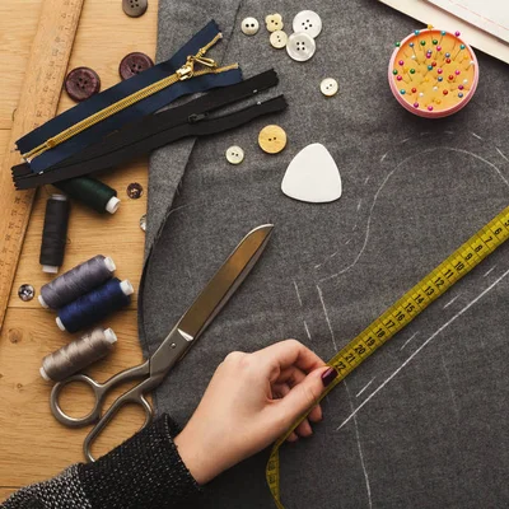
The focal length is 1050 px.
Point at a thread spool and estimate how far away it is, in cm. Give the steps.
Location: (54, 233)
Edge pixels: (48, 272), (59, 195)
Apparent size = sqrt((59 - 48)^2 + (272 - 195)^2) = 78 px
Physical size: about 5.9 cm
Depth = focal length * physical size / apparent size = 1050 * 5.9 / 78 = 79.4 cm
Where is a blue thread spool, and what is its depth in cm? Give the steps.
Location: (94, 306)
Edge pixels: (57, 325), (131, 285)
Apparent size = sqrt((131 - 57)^2 + (325 - 285)^2) = 84 px
Physical size: about 6.3 cm
Depth = focal length * physical size / apparent size = 1050 * 6.3 / 84 = 78.8 cm
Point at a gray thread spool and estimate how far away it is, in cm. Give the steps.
Location: (76, 281)
Edge pixels: (40, 303), (113, 261)
Apparent size = sqrt((113 - 40)^2 + (303 - 261)^2) = 84 px
Physical size: about 6.4 cm
Depth = focal length * physical size / apparent size = 1050 * 6.4 / 84 = 80.0 cm
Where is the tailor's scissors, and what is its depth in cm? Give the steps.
Location: (168, 346)
Edge pixels: (84, 453), (272, 227)
Apparent size = sqrt((272 - 84)^2 + (453 - 227)^2) = 294 px
Physical size: about 22.1 cm
Depth = focal length * physical size / apparent size = 1050 * 22.1 / 294 = 78.9 cm
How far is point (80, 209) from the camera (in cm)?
81.1
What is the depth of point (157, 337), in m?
0.792
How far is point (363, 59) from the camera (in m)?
0.813
